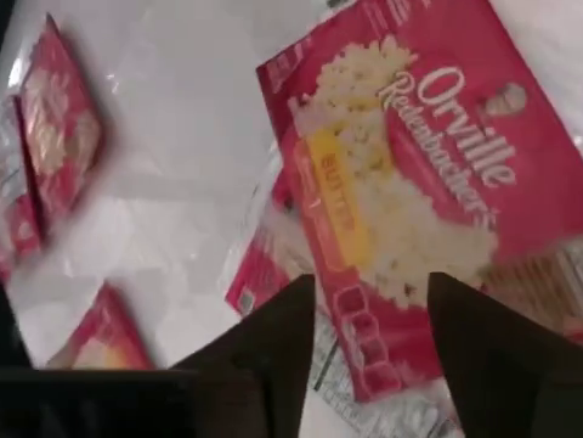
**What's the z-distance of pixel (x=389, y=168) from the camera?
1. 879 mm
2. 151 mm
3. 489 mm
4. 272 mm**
2. 151 mm

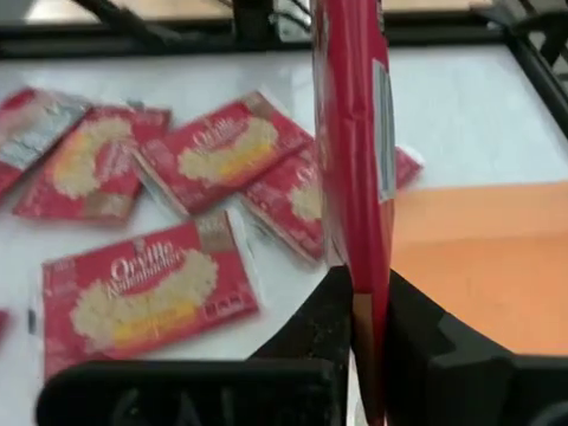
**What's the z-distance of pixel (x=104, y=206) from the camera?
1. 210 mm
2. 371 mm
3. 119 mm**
2. 371 mm

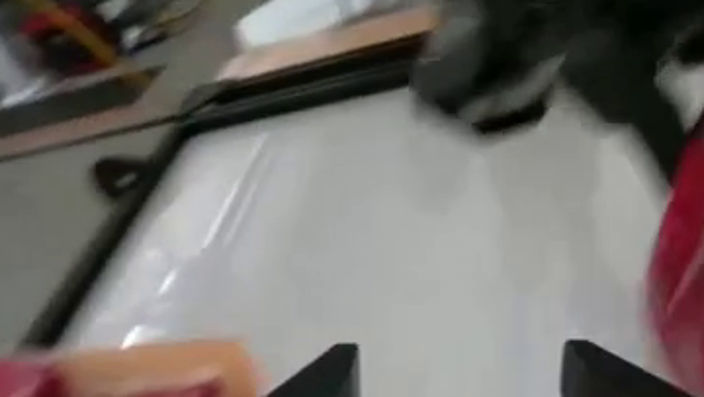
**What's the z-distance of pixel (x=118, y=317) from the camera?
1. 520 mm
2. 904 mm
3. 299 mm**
1. 520 mm

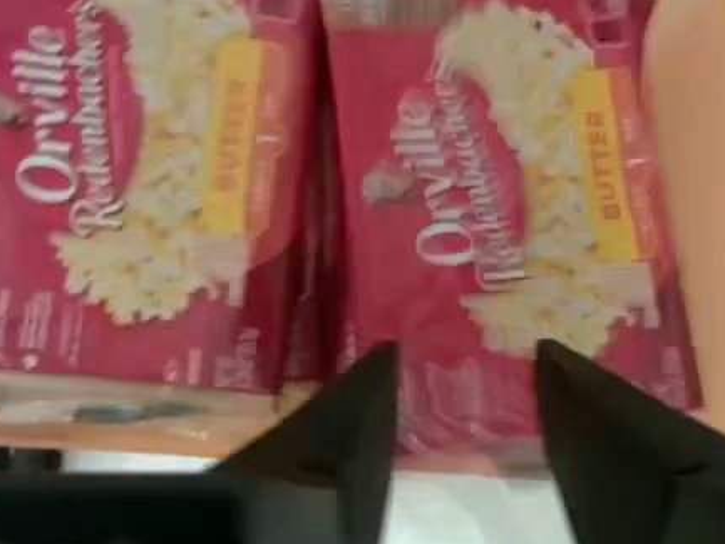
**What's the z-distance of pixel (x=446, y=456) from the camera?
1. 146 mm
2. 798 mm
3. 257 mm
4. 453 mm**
1. 146 mm

